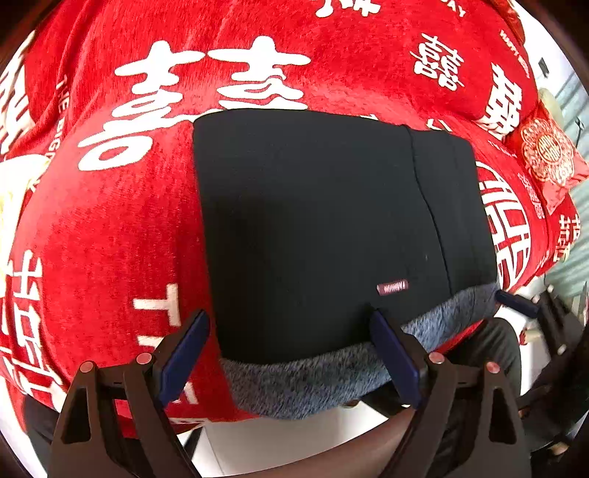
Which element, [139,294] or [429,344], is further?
[139,294]

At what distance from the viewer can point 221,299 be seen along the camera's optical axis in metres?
0.112

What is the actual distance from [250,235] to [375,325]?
0.079 metres

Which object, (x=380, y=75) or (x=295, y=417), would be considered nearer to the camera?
(x=295, y=417)

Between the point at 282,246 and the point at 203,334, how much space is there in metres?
0.063

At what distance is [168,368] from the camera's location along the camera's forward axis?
0.065m

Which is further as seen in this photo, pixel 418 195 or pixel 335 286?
pixel 418 195

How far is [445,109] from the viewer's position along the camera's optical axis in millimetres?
425

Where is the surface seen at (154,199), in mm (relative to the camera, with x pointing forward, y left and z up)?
(172, 120, 45)

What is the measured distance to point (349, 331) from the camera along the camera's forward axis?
0.361ft

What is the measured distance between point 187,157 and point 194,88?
188 millimetres

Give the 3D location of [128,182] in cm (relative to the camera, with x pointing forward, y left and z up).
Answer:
(17.5, 15.9, 6.7)

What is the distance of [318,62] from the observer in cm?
30.7

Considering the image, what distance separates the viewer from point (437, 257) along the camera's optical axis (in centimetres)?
13.6

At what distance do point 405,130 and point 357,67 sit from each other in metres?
0.317

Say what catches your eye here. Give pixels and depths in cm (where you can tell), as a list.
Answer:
- red embroidered cushion (549, 154)
- black pants (313, 228): 12.2 cm
- red blanket (110, 221): 15.7 cm
- small pink label (393, 287): 12.2 cm

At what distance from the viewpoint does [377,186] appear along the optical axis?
138 millimetres

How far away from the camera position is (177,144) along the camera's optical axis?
0.661 feet
